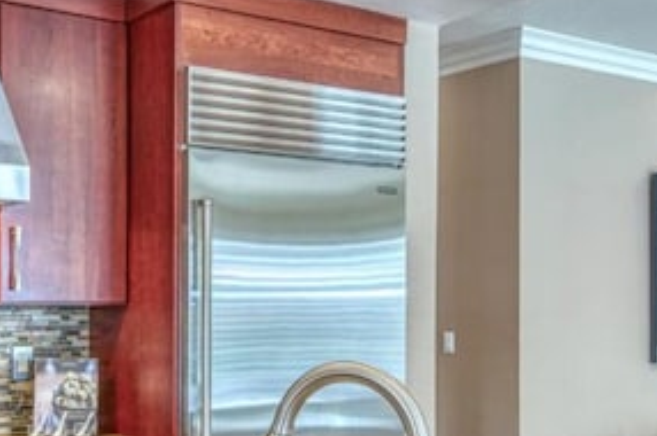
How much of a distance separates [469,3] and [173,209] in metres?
1.26

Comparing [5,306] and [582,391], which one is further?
[582,391]

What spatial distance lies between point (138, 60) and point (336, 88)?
2.23 ft

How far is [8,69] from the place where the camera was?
3.01 meters

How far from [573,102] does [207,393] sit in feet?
9.49

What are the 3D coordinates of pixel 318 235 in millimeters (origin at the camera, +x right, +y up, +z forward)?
(-38, -58, 3229)

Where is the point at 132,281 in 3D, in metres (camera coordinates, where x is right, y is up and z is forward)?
(-0.65, -0.21, 3.21)

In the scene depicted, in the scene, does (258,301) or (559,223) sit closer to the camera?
(258,301)

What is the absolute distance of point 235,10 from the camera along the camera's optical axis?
316 centimetres

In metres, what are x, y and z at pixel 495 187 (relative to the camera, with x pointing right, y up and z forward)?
(0.82, 0.15, 4.97)

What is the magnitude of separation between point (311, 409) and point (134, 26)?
4.60 ft

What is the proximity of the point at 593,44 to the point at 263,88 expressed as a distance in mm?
2470

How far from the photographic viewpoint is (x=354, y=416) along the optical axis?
3277 millimetres

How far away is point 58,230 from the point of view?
3074 millimetres

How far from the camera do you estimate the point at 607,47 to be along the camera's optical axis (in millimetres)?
5125

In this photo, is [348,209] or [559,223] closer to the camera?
[348,209]

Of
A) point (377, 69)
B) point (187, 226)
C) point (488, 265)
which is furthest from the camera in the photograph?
point (488, 265)

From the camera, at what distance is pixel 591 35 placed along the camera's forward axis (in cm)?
491

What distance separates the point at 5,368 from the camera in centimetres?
322

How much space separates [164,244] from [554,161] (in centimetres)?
256

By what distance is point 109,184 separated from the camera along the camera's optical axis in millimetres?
3208

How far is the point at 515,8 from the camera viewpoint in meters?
4.41

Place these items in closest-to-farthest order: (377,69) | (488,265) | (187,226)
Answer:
(187,226)
(377,69)
(488,265)
